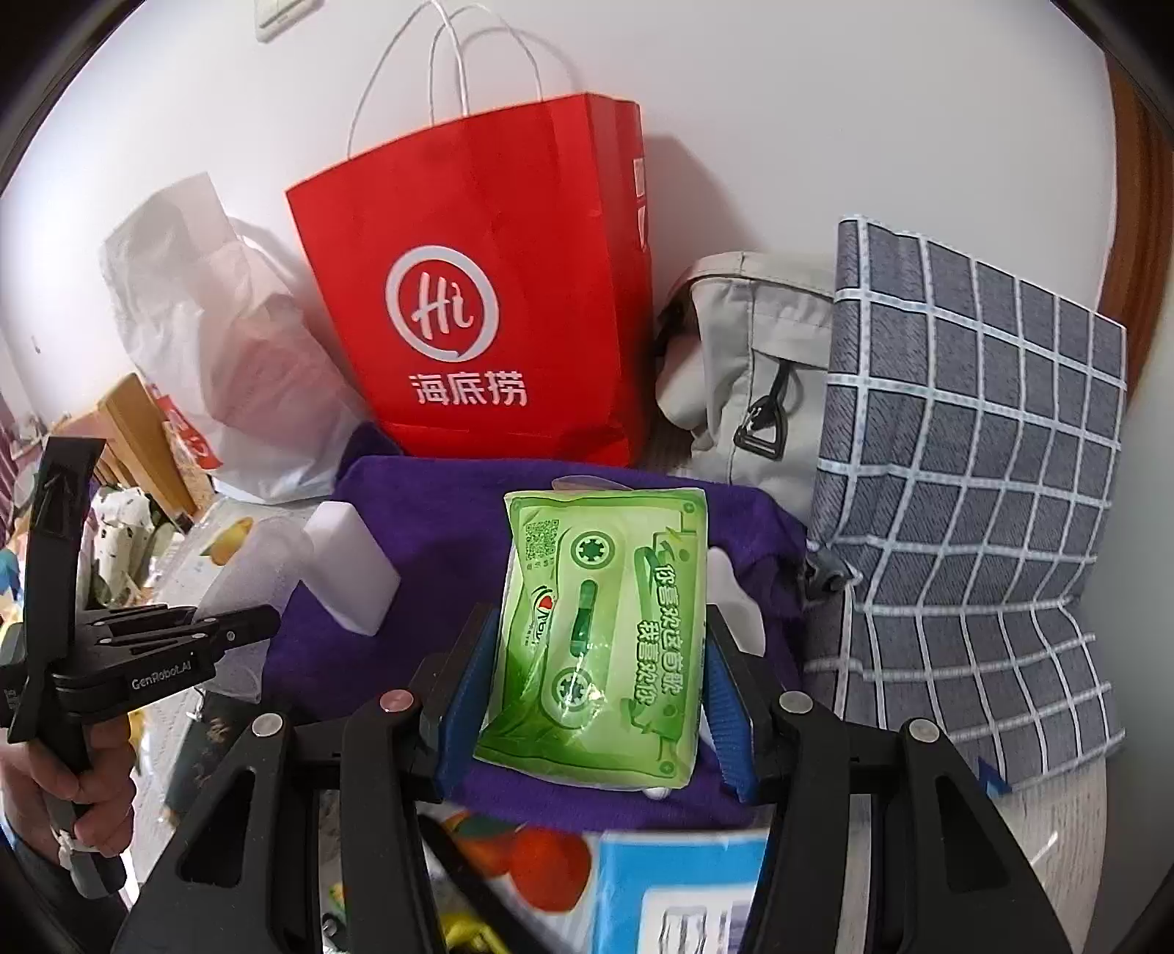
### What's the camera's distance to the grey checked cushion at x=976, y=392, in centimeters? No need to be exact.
17 centimeters

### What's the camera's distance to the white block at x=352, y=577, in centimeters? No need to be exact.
25 centimeters

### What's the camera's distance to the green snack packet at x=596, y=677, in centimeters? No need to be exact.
10 centimeters

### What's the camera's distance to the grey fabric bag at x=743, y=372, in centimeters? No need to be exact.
27 centimeters

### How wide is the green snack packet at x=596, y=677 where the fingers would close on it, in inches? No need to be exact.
2 inches

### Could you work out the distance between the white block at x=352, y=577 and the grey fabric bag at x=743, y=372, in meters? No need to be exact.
0.27 meters

